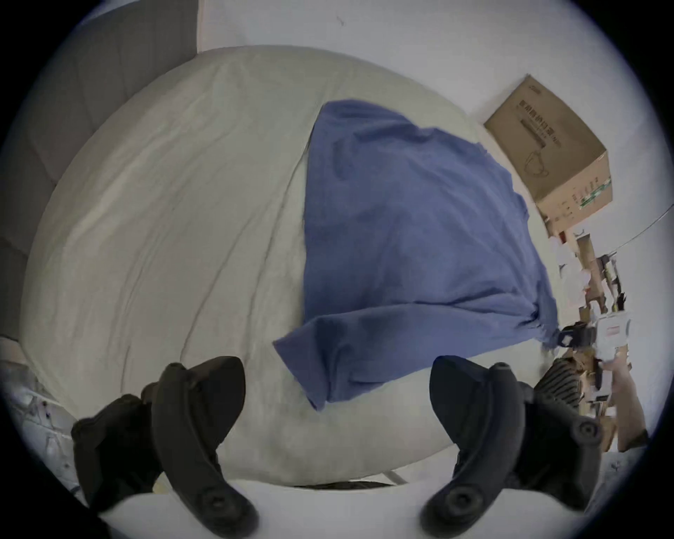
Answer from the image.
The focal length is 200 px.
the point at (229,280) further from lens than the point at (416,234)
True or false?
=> False.
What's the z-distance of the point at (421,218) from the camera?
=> 0.225 m.
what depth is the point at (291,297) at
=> 0.161 m.
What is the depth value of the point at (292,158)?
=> 0.202 m.
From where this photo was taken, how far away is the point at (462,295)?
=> 0.207 m.
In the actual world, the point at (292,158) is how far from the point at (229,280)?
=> 0.151 m.
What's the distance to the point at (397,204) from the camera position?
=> 0.220 m.
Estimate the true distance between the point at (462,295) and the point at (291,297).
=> 0.191 m.
